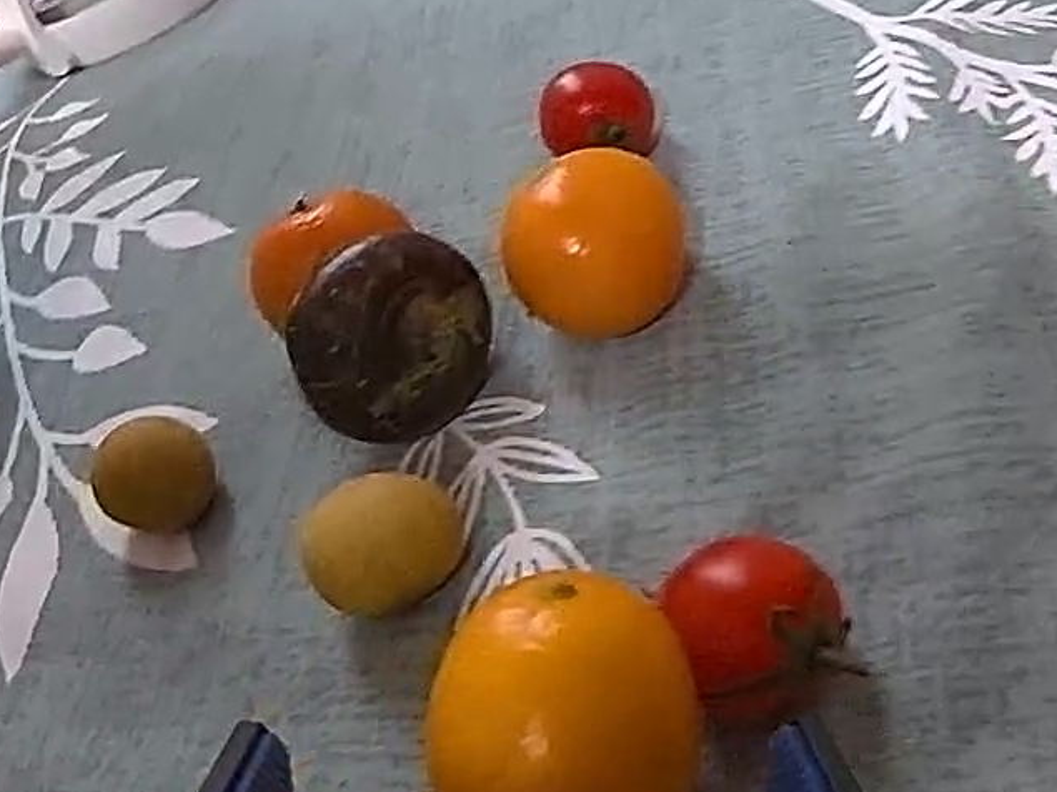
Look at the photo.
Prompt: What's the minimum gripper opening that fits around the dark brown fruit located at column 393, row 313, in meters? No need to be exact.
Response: 0.04 meters wide.

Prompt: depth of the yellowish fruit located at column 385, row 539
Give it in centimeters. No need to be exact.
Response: Looks like 17 centimeters.

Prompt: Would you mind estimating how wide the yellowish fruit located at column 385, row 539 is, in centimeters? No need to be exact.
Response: Around 3 centimeters, I'd say.

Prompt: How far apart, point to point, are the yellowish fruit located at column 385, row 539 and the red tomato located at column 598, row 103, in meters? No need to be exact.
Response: 0.12 meters

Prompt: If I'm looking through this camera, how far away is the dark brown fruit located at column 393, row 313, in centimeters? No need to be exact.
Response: That's 19 centimeters.

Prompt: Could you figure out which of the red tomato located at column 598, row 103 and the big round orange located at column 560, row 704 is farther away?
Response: The red tomato sits farther back.

